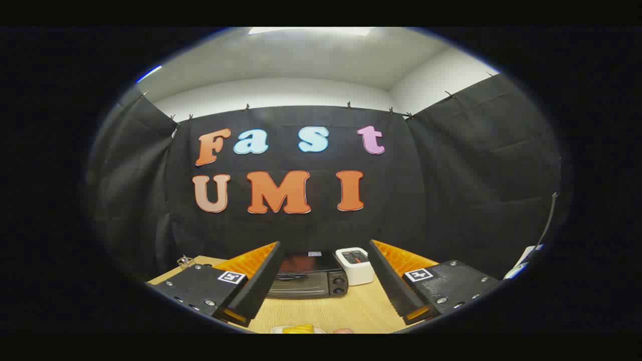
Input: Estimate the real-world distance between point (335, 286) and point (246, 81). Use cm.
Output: approx 229.1cm
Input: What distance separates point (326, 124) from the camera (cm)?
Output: Its depth is about 98.5cm.
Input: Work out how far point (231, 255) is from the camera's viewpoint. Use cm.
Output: About 79.6cm from the camera.
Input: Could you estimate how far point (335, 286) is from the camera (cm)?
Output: The camera is 38.8cm from point (335, 286).
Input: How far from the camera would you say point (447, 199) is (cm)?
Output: It's 82.4cm away.
